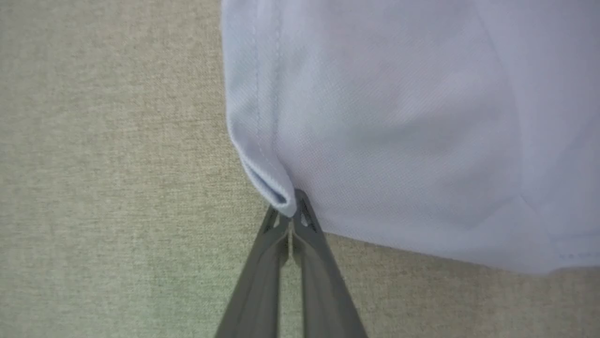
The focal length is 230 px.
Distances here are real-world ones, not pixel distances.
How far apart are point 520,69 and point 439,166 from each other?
0.06m

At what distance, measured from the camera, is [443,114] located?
0.311ft

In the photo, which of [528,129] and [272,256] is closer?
[272,256]

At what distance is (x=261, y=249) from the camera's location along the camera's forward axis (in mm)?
70

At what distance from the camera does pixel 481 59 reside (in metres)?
0.10

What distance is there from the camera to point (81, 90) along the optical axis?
0.11 metres

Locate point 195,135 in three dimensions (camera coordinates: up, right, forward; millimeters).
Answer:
(12, -45, 103)

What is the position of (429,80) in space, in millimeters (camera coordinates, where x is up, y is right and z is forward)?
(35, 55, 96)

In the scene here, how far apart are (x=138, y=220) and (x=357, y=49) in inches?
4.74

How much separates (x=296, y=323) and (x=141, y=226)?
79mm

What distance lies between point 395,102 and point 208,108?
3.17 inches

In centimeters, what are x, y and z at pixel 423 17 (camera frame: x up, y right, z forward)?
(6.4, 5.5, 9.8)

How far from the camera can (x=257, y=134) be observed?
10.0 centimetres

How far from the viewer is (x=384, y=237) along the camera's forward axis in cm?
9.6

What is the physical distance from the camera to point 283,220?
0.08 meters

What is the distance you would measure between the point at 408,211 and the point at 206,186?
0.09 meters

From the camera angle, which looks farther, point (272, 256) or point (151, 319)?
point (151, 319)

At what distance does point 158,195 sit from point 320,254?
3.01 inches

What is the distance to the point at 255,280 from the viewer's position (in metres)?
0.06

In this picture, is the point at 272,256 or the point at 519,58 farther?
the point at 519,58

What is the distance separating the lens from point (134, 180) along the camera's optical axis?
0.338ft
